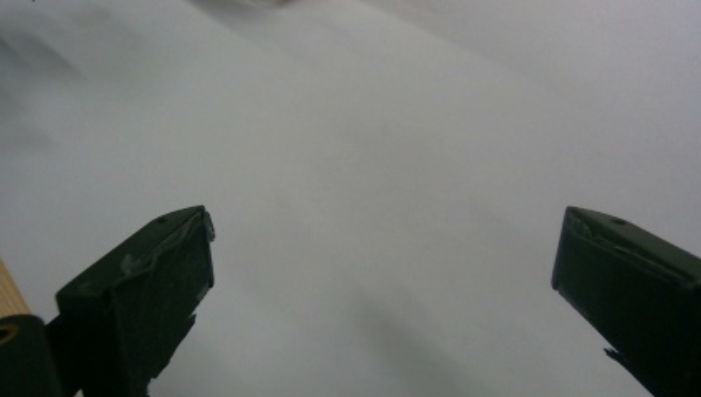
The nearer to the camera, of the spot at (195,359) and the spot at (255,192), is the spot at (195,359).
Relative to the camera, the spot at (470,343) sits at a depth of 154 millimeters.
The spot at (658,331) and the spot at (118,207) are 217 millimeters apart.
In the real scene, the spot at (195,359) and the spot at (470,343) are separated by 116 millimeters, point to point.
